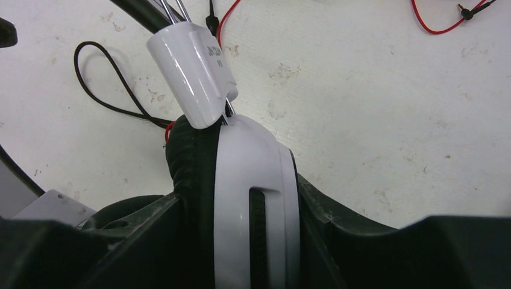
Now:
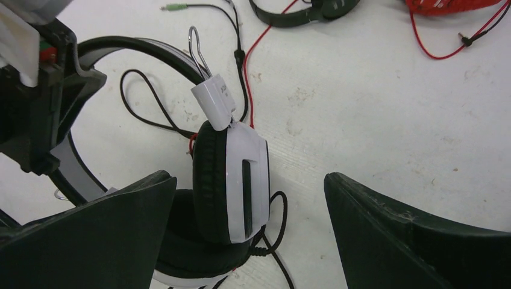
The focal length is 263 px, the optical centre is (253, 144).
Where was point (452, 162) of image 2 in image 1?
[445, 148]
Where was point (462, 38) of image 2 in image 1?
[462, 10]
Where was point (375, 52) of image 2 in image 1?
[367, 24]
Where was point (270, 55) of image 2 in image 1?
[248, 23]
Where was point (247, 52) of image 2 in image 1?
[221, 19]
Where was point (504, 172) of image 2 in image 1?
[496, 159]
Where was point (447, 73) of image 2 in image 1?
[444, 49]
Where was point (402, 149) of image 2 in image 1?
[394, 134]
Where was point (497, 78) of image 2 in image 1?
[495, 57]
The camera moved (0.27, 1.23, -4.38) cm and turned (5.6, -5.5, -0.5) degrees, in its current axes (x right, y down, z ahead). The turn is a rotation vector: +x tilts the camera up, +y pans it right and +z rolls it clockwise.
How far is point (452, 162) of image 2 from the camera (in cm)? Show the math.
In image 1: (445, 148)
Lens distortion: small
With the camera's turn undone = (445, 148) rotated by (-5.6, 5.5, 0.5) degrees = (488, 177)
Disparity in x = 488 - 452 = 36 px
Pixels from centre = 488 - 253 = 235 px
Depth = (focal length · move right - pixels from centre · move ahead) / disparity = (263 · 0.27 - 235 · (-4.38)) / 36 = (71.01 - (-1029.3)) / 36 = 1100.31 / 36 = 30.6 cm
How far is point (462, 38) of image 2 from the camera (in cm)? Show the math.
In image 1: (462, 10)
Lens distortion: small
With the camera's turn undone = (462, 10) rotated by (-5.6, 5.5, 0.5) degrees = (497, 33)
Disparity in x = 497 - 462 = 35 px
Pixels from centre = 497 - 253 = 244 px
Depth = (focal length · move right - pixels from centre · move ahead) / disparity = (263 · 0.27 - 244 · (-4.38)) / 35 = (71.01 - (-1068.72)) / 35 = 1139.73 / 35 = 32.6 cm
